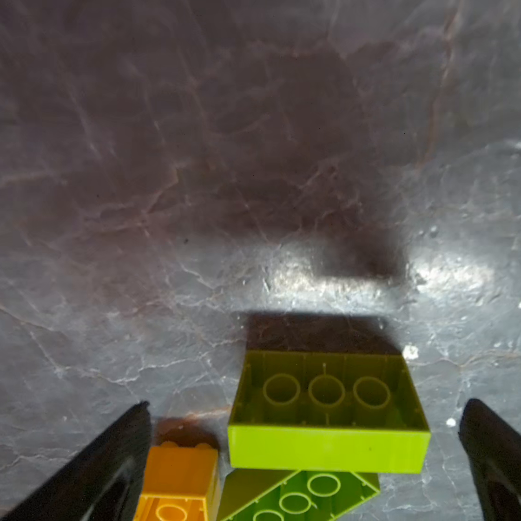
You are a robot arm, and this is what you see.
### Give me a length estimate for the lime green lego seen at (326, 411).
6.3 centimeters

### Okay, the yellow lego seen at (181, 477) versus the lime green lego seen at (326, 411): which one's closer to the camera?
the lime green lego

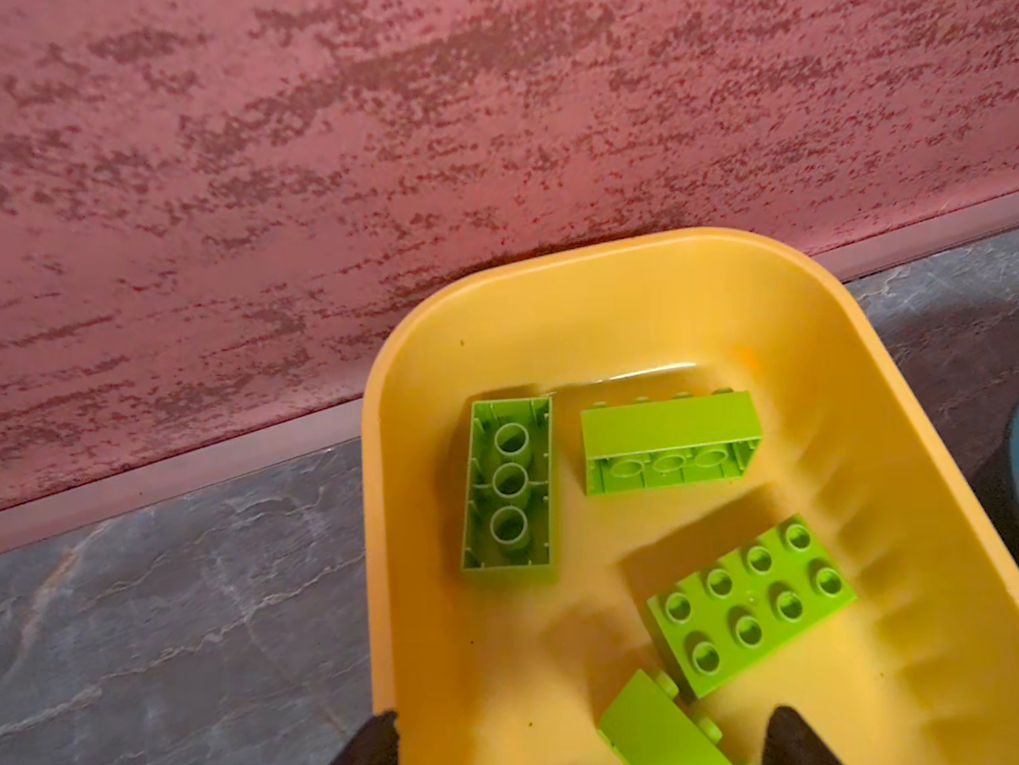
### Give me a length estimate for the small green brick seen at (737, 609).
6.3 centimeters

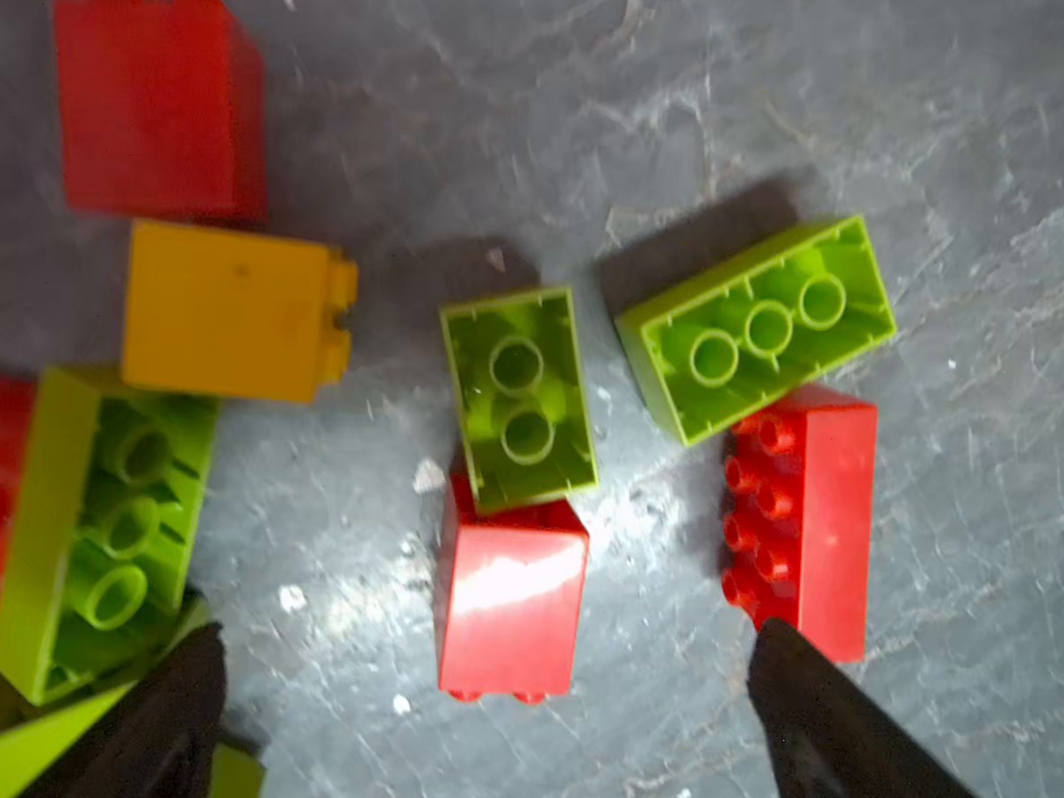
### Give me a length estimate for the lime green brick seen at (118, 444).
6.3 centimeters

